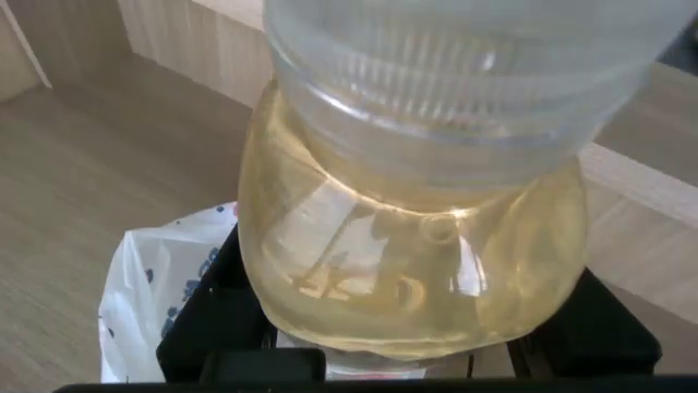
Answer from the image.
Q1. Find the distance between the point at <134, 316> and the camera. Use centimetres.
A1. 18.6 cm

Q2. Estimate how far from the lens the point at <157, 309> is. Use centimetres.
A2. 19.1 cm

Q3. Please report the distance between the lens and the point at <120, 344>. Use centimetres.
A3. 17.9 cm

